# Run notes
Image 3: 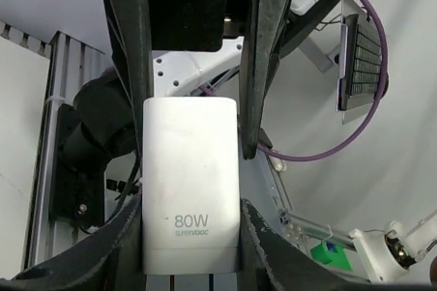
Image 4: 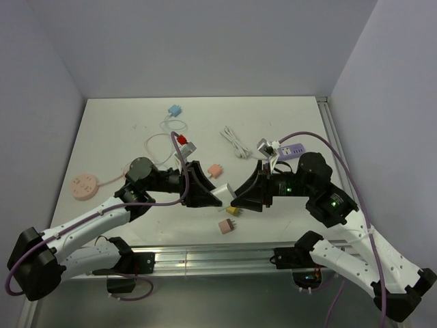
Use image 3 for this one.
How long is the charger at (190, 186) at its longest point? close to 5.6cm
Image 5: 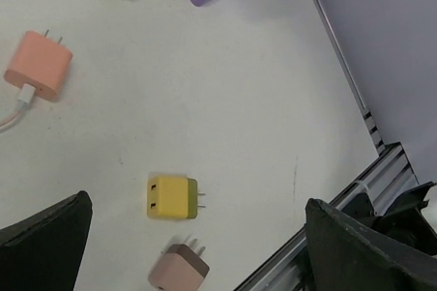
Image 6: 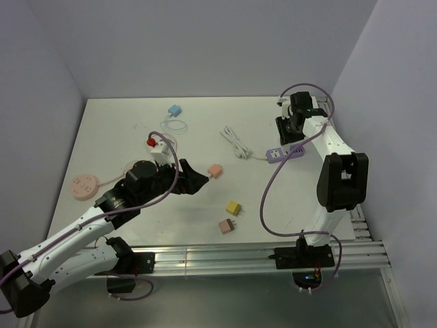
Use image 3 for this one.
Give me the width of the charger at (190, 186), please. I'd put it at 3.1cm.
